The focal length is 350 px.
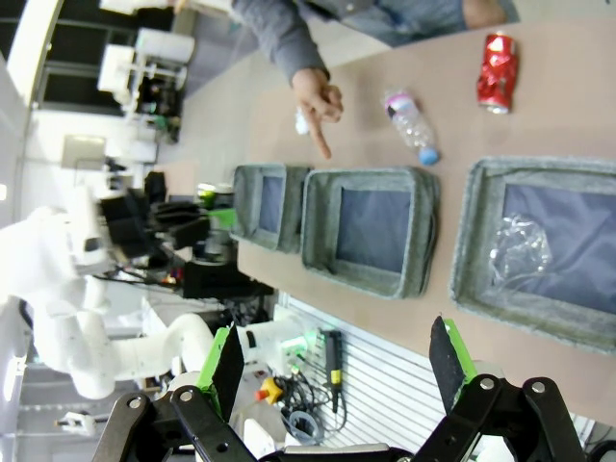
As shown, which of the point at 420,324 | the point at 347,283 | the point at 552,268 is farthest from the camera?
the point at 347,283

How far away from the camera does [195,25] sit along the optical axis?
16.553 ft

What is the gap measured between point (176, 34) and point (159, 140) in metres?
2.03

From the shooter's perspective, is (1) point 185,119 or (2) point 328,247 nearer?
(2) point 328,247

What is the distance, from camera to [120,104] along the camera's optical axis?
226.35 inches

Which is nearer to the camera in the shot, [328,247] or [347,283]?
[347,283]

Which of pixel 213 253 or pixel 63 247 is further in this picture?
pixel 213 253

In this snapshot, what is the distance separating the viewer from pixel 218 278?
2202 millimetres

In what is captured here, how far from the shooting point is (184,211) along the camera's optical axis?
45.8 centimetres

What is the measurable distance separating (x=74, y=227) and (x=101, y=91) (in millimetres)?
6908

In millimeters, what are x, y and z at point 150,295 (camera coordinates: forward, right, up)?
(2770, -1316, -479)

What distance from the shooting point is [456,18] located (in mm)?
589

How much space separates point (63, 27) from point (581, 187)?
7.98 metres

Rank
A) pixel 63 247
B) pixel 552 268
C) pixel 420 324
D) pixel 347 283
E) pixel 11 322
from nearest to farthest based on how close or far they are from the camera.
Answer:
pixel 63 247, pixel 552 268, pixel 420 324, pixel 347 283, pixel 11 322

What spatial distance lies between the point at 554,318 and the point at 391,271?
1.077 ft

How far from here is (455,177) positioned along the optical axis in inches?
21.97

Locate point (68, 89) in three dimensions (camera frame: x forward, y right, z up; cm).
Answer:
(513.4, -445.7, 282.1)

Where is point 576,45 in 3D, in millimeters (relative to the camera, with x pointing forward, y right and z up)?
(358, 408, 293)

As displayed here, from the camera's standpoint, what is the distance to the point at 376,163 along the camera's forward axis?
2.306 ft

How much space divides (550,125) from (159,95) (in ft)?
18.83

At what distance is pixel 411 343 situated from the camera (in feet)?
2.05

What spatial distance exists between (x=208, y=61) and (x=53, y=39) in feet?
12.82

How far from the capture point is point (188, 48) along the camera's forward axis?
4.83 meters
